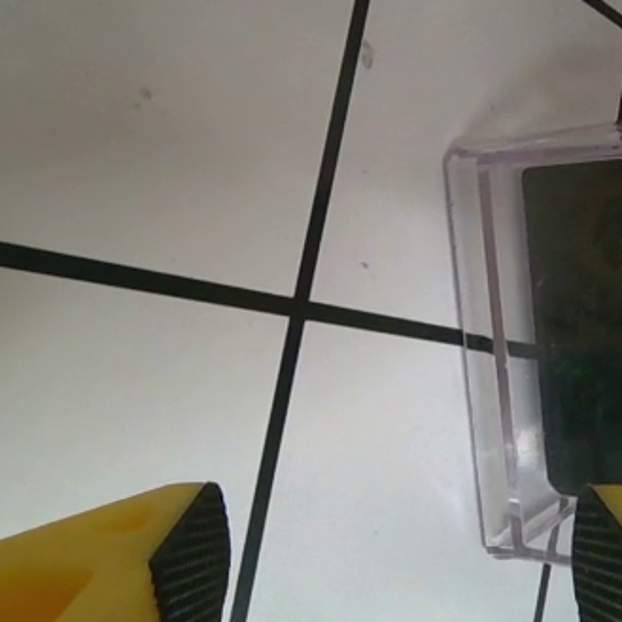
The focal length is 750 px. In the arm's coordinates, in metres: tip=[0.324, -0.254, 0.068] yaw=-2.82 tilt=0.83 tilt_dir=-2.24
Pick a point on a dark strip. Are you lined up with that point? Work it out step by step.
Dark strip: pixel (286, 375)
Going straight down, the gripper lands at: (183, 420)
Error right in the picture ≈ 0.022 m
Error up in the picture ≈ 0.005 m
Picture right, in the arm's axes = (cos(yaw), sin(yaw)) = (cos(-2.82), sin(-2.82)) = (-0.949, -0.316)
Picture up, in the arm's axes = (-sin(yaw), cos(yaw)) = (0.316, -0.949)
Move = error right × picture right + error up × picture up = 0.022 × (-0.949, -0.316) + 0.005 × (0.316, -0.949) = (-0.019, -0.012) m
New position = tip + move = (0.324, -0.254) + (-0.019, -0.012) = (0.305, -0.266) m
Distance to move = √((-0.019)² + (-0.012)²) = 0.022 m
Lined up (within 0.02 m)? 0.022 ≥ 0.02, so no
